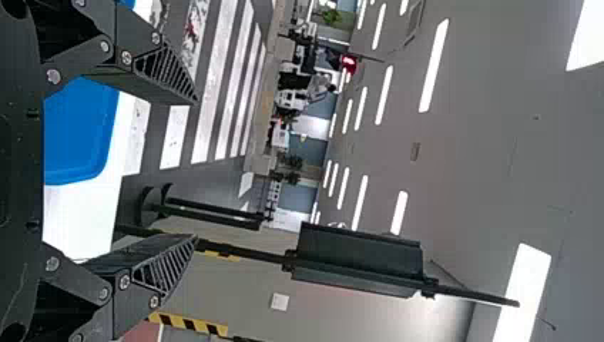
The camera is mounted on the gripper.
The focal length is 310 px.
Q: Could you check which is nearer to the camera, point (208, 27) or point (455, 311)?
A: Point (455, 311)
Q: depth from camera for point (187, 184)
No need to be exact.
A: ~3.1 metres
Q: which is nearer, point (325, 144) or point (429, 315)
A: Point (429, 315)
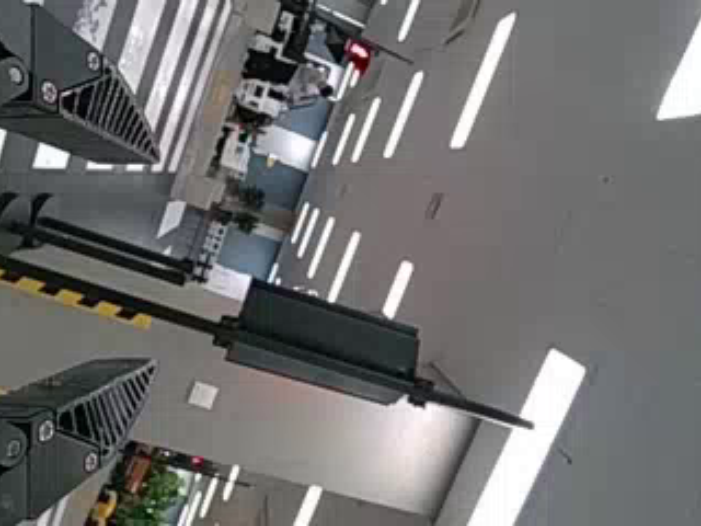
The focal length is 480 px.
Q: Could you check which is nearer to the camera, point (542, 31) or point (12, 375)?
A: Point (12, 375)
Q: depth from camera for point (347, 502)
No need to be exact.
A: ~3.9 metres
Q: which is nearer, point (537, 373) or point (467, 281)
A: Point (537, 373)
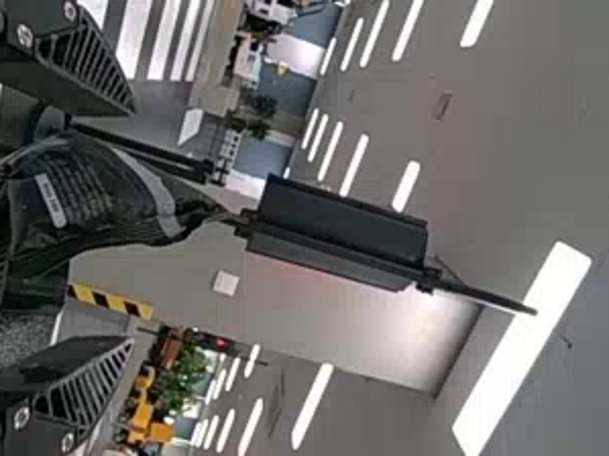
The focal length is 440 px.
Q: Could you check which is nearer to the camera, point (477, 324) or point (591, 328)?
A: Point (591, 328)
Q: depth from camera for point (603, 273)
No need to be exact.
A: ~1.9 metres
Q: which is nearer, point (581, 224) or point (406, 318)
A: Point (581, 224)
